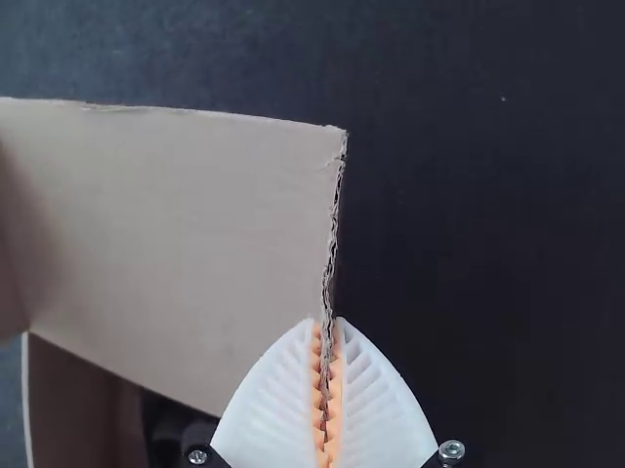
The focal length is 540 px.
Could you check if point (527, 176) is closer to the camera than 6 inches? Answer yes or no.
no
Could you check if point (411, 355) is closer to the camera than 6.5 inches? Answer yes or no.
no
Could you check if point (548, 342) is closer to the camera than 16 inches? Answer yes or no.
yes
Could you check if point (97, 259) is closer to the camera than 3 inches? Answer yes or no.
no
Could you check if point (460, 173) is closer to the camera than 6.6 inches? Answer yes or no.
no
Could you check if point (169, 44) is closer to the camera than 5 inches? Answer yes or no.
no
